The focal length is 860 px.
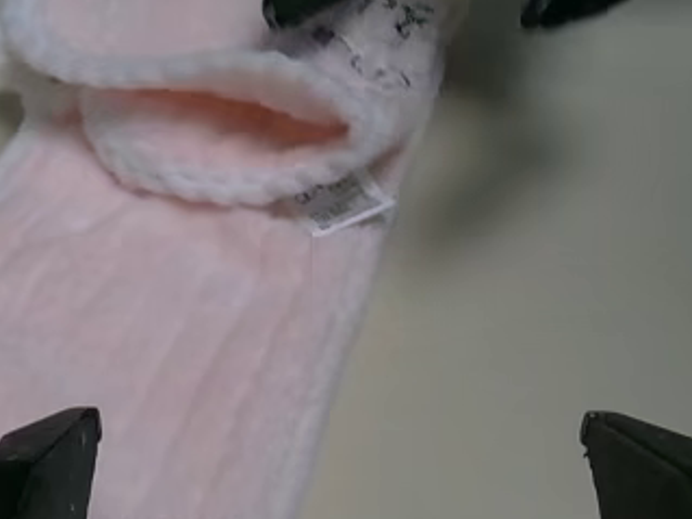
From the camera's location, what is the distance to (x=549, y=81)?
1.015 feet

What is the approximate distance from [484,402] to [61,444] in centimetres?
12.5

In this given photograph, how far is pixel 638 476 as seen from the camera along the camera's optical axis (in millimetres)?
108

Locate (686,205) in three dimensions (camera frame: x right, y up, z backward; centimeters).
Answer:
(10.0, 1.5, -26.5)

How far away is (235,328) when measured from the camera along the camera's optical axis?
0.214m

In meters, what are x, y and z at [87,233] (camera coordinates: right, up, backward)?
(-0.072, 0.007, -0.236)

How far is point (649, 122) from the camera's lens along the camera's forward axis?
11.59 inches

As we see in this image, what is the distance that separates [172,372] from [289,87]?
0.079 meters

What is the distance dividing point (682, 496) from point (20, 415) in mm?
147

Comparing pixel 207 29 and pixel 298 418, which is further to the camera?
pixel 207 29

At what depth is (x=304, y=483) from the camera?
185mm

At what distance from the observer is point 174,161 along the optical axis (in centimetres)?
23.7

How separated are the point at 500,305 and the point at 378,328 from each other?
0.110 ft

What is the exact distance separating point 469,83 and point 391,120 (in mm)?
69

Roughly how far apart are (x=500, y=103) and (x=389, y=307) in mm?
104

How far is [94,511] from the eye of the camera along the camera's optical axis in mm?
175

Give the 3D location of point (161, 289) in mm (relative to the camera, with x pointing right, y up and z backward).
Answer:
(-49, -8, -222)

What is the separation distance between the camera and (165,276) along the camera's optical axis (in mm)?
226

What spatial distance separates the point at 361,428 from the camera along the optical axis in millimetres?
197
